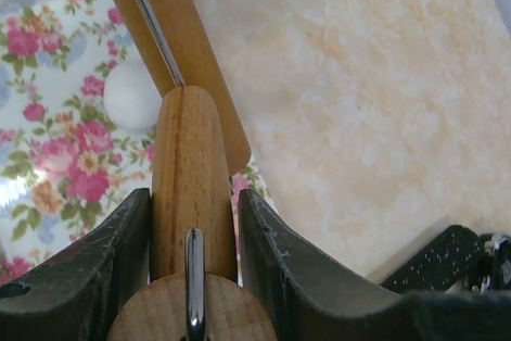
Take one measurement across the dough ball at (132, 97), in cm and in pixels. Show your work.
True size ≈ 5.3 cm
Opposite edges: (132, 62), (132, 129)
Size in the image = 129 − 62 = 67 px
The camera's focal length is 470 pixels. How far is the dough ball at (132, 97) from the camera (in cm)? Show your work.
Depth = focal length × true size / size in the image = 470 × 5.3 / 67 = 37.2 cm
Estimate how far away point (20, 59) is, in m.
0.365
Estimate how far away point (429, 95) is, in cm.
48.8
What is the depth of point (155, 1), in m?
0.173
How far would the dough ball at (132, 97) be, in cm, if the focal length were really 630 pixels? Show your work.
Depth = focal length × true size / size in the image = 630 × 5.3 / 67 = 49.8 cm
